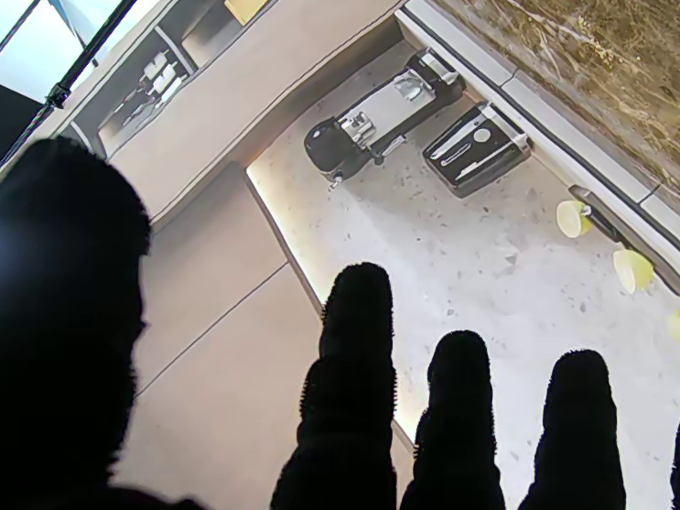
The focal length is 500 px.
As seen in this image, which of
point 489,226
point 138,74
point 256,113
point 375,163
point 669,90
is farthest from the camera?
point 138,74

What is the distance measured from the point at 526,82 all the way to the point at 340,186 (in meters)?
0.27

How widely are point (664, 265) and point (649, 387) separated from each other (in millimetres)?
125

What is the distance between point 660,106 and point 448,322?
0.918ft

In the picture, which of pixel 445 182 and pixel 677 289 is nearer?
pixel 677 289

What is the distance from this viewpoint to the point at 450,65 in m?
0.73

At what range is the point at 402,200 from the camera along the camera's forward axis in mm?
610

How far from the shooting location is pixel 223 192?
0.83 m

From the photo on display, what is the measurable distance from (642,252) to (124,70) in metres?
0.98

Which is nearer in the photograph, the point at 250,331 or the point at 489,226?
the point at 489,226

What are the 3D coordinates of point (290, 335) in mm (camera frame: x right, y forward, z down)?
(-61, 663, 105)

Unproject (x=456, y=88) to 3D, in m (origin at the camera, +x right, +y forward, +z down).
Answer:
(0.165, 0.701, -0.234)

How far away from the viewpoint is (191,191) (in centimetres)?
83.6

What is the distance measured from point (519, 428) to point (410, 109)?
0.47m

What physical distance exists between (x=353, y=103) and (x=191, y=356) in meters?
0.45

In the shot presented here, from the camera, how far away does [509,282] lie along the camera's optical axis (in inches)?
19.72

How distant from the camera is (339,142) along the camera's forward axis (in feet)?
2.47

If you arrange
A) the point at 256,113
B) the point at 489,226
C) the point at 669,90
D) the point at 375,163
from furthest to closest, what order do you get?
1. the point at 256,113
2. the point at 375,163
3. the point at 489,226
4. the point at 669,90

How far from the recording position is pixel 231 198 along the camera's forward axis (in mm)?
817

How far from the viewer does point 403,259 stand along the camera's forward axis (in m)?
0.57

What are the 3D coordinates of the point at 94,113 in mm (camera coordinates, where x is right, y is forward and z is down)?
(-456, 1051, -266)

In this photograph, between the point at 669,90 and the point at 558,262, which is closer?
the point at 669,90

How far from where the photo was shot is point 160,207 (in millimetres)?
845
